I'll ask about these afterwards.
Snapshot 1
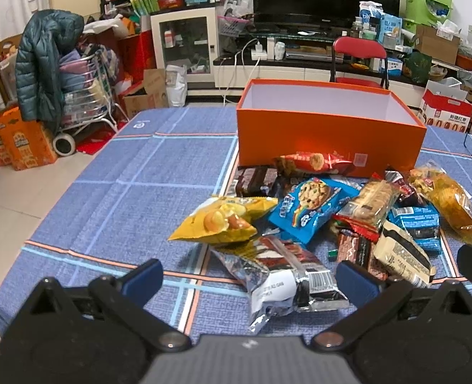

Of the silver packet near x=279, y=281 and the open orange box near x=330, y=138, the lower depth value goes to the silver packet.
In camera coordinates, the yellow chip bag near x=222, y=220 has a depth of 25.9 cm.
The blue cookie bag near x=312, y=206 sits 28.8 cm from the camera.
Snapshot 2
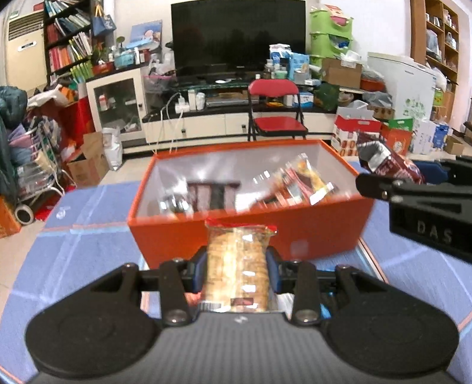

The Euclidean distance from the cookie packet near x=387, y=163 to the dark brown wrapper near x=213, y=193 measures 19.4 cm.
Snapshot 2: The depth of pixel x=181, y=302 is 6.7 cm.
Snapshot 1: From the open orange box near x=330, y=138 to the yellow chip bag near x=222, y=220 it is 20.4 cm.
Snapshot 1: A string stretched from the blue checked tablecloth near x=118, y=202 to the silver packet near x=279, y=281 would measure 28.6 cm.
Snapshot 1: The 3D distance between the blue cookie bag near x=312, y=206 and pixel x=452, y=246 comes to 21.7 cm.
